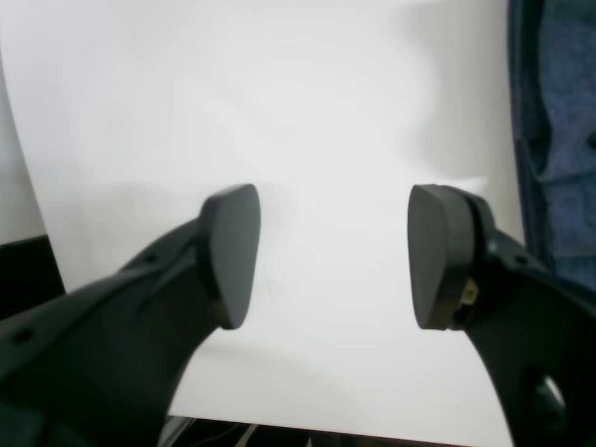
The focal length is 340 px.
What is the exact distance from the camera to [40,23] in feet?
0.96

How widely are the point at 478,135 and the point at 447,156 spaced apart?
0.73 inches

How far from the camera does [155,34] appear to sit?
9.75 inches

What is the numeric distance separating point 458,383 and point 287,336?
11.9cm

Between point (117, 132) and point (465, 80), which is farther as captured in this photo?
point (117, 132)

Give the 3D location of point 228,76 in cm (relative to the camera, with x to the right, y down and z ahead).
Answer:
(-4.4, -9.5, 22.7)

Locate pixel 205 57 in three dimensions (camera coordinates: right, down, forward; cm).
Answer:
(-6.0, -10.9, 23.3)

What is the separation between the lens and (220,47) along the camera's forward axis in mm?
226

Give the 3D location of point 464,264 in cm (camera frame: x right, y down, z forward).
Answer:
(3.8, 1.0, 7.4)

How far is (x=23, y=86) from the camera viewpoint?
31.5 cm

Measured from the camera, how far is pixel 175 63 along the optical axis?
0.24 m

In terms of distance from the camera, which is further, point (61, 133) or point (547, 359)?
point (61, 133)

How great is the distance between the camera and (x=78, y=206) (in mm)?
318

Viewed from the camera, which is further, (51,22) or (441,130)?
(51,22)

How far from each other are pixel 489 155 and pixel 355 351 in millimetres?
148

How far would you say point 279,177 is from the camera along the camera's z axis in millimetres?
224

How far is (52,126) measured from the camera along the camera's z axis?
12.21 inches

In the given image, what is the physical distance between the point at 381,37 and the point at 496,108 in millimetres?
72

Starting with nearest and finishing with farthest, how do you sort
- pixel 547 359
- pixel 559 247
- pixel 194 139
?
1. pixel 547 359
2. pixel 559 247
3. pixel 194 139

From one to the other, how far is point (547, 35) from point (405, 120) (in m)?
0.07

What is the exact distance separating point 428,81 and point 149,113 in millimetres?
200

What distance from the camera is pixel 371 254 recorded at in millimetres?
204

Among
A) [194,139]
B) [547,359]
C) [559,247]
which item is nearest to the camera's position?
[547,359]
